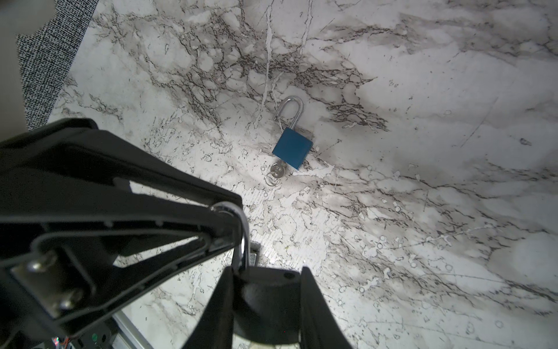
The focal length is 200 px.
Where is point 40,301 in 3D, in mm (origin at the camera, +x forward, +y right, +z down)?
(76, -89, 49)

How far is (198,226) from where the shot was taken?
0.087m

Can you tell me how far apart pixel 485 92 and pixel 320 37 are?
0.177m

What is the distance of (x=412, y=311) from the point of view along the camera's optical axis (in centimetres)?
19.1

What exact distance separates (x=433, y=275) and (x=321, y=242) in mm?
107

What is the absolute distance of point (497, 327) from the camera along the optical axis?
17.2 cm

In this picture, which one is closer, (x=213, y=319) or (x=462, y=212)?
(x=213, y=319)

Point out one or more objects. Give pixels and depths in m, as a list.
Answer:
- held padlock (265,304): 0.085 m
- open blue padlock (292,148): 0.226 m
- silver shackle (245,238): 0.097 m
- key (277,172): 0.235 m

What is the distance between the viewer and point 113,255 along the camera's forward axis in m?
0.094

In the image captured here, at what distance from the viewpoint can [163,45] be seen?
0.315 m

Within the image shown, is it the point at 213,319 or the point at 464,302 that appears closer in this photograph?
the point at 213,319

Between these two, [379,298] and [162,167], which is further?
[379,298]

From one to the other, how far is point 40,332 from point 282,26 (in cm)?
31.8

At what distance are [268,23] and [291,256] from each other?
0.284 metres

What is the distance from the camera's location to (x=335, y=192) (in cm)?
22.1

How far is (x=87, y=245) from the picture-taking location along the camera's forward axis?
8.2 cm

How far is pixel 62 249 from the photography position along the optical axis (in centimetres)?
7.6

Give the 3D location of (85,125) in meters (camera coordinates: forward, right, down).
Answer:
(0.113, -0.108, -0.023)
